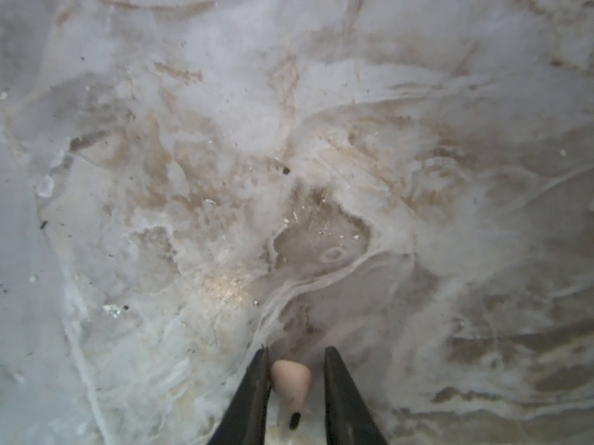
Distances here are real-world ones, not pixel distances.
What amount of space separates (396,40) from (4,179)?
15.7 centimetres

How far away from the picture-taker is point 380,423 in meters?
0.10

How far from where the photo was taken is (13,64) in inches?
3.71

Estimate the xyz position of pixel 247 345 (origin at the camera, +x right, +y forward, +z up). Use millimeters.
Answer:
(-20, 99, -45)

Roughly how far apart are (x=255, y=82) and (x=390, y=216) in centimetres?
6.7

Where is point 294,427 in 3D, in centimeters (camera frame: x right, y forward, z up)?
(-0.1, 10.1, -7.7)

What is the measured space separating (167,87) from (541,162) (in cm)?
13.5

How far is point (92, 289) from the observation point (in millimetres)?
101

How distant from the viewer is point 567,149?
8.6 centimetres

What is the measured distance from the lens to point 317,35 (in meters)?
0.09

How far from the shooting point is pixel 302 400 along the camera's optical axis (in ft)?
0.32

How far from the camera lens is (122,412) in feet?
0.34

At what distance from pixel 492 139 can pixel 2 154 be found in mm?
185

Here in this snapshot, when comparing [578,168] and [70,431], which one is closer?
[578,168]

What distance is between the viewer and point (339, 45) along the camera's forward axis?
0.285 ft
